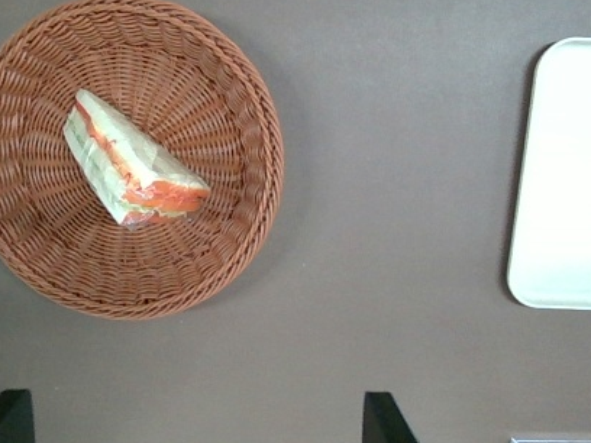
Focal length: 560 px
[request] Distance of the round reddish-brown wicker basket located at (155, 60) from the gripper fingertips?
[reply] 424 millimeters.
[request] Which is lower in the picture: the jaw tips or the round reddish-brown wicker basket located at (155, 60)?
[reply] The jaw tips.
